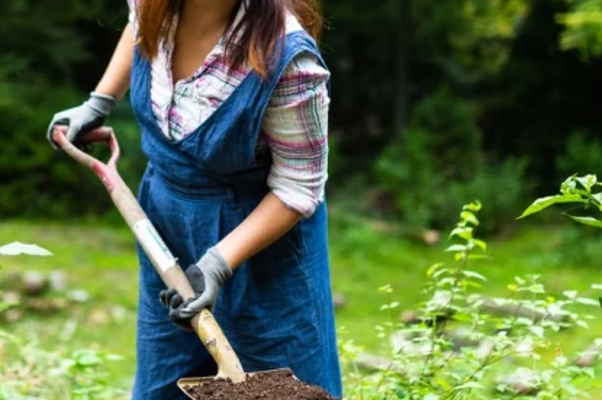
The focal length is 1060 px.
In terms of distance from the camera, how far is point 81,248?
27.8 ft

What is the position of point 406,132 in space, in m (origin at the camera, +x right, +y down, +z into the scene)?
(1.05, -0.68, 10.72)

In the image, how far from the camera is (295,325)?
2208 millimetres

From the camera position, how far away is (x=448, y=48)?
42.8 ft

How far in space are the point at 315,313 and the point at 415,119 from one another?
349 inches

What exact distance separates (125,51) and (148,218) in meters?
0.44

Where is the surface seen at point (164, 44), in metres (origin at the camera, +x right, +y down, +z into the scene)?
(-0.29, -0.33, 2.21)

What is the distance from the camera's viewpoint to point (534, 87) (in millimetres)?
11844

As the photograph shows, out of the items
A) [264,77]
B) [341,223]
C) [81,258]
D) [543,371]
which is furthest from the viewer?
[341,223]

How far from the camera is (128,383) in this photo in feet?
16.3

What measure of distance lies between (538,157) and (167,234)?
9715mm

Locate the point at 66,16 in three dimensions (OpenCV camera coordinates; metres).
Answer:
(-2.44, -1.91, 10.81)

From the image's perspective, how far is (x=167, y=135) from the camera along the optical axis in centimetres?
218

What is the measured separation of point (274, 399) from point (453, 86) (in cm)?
1091

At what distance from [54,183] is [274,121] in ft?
26.3

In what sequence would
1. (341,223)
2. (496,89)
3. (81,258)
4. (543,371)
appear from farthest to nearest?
(496,89), (341,223), (81,258), (543,371)

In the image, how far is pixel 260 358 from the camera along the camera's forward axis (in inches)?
87.2

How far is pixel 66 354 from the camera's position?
4.32m

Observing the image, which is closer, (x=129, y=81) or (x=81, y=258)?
(x=129, y=81)

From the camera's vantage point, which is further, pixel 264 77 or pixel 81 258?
pixel 81 258

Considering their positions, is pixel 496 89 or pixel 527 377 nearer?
pixel 527 377

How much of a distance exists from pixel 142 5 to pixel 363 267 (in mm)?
6527

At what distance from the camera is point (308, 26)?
2228mm
